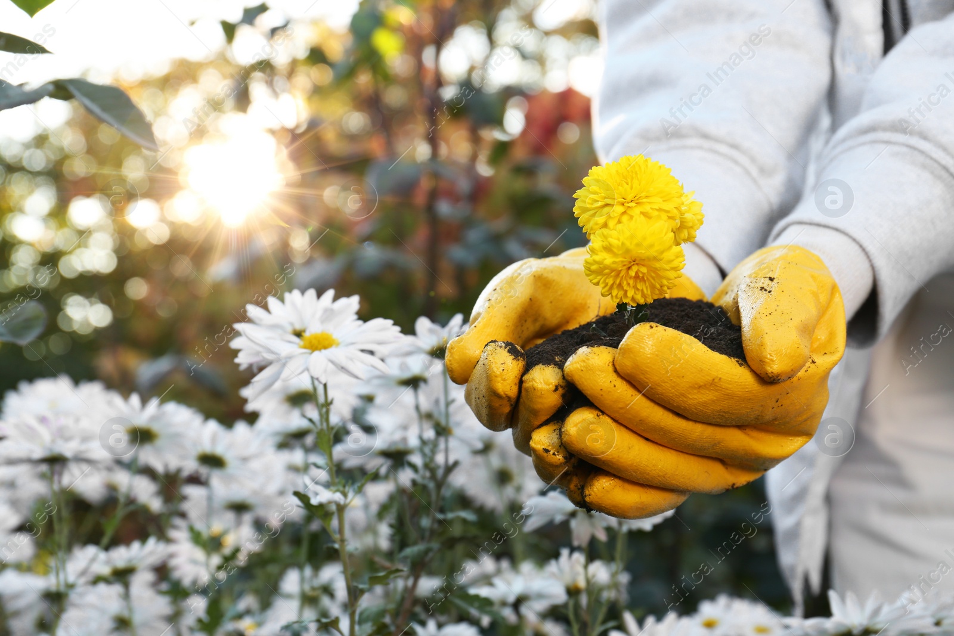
### Please tell me how long the pile of dark soil at [660, 314] is. Tell me briefly.
Looks like 98 mm.

### What depth does the camera see the white daisy flower at [312, 340] at? Tell me briefly.
The white daisy flower at [312, 340] sits about 448 mm away.

### Estimate the distance that separates the jacket cuff at [836, 260] and the white daisy flower at [312, 340]. Tell me briefly.
Roughly 266 mm in a straight line.

### Give the true size of the yellow glove finger at [669, 421] along its longest axis. Tell me briefly.
My estimate is 100 mm.

